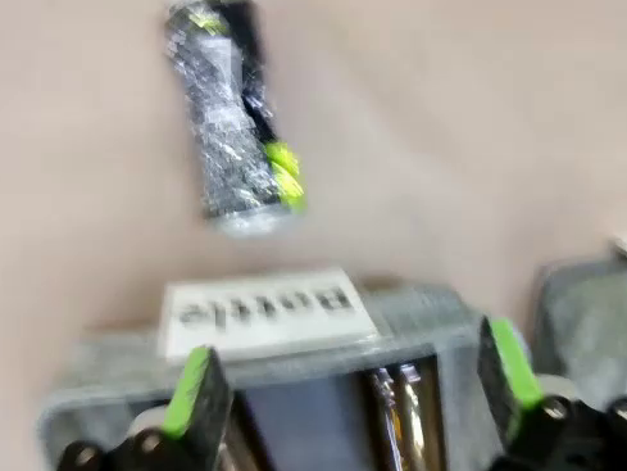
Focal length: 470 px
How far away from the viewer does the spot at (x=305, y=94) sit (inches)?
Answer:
Close to 11.4 in.
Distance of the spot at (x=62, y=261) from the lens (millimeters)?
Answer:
Close to 266 mm.
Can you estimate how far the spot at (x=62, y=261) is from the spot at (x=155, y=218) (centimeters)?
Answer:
Best guess: 6.8 cm.
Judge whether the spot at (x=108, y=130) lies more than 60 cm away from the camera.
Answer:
No
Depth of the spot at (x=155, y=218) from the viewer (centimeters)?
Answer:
Maybe 27.7 cm.
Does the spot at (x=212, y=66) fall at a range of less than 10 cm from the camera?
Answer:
No
